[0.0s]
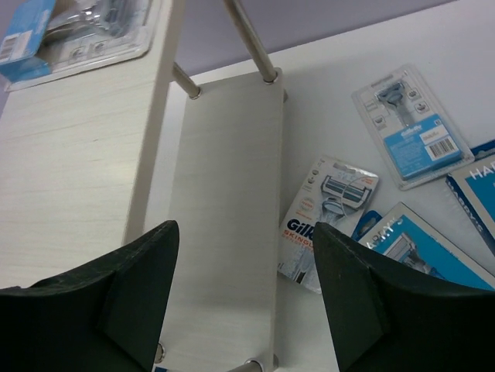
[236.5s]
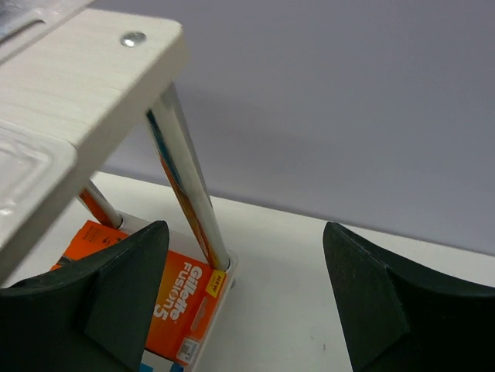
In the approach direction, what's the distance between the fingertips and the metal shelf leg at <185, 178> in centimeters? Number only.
6
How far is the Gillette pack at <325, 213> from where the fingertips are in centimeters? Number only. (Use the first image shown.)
34
